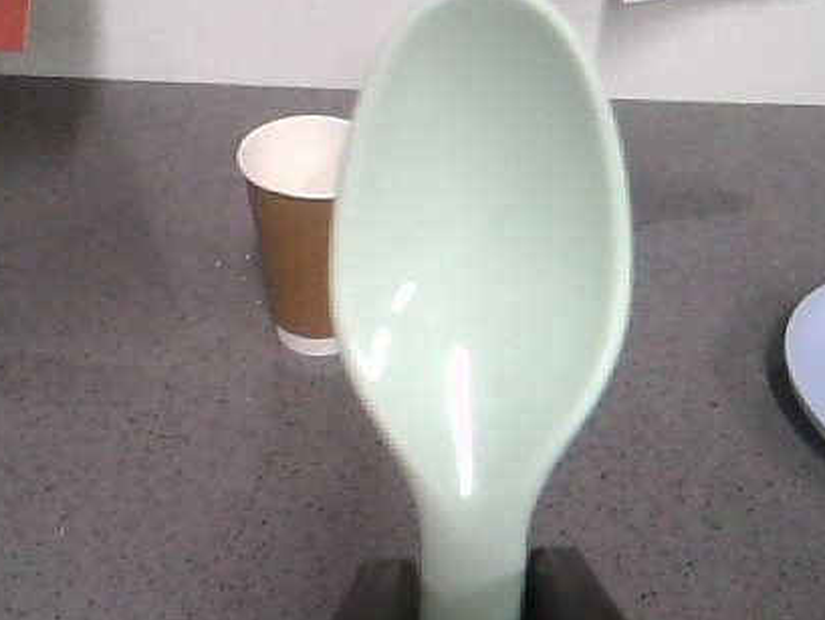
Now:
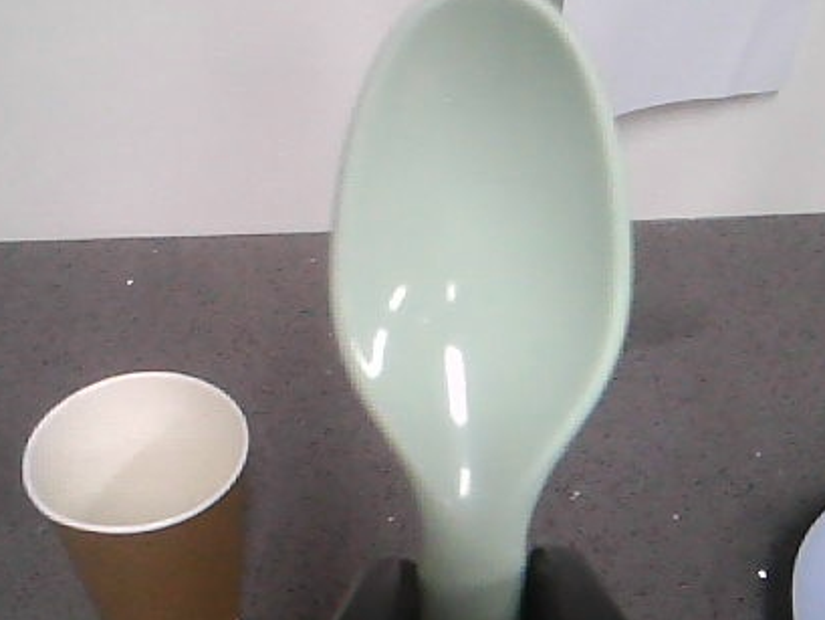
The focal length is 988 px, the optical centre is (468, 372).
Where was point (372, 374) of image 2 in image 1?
moved
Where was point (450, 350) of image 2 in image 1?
moved
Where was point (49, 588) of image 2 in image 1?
[226, 297]
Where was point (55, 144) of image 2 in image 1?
[231, 0]
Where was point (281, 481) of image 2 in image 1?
hidden
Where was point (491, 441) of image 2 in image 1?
moved
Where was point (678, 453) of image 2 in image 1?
[710, 257]
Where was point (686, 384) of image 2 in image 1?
[723, 214]
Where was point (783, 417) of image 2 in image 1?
[800, 241]
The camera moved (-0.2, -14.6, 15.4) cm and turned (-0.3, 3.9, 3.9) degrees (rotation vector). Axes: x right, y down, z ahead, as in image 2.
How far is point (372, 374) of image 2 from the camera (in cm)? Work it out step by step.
In image 1: it moved, so can't triangulate
Depth: about 12.0 cm
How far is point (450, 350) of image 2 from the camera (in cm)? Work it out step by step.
In image 1: it moved, so can't triangulate
Depth: about 12.1 cm
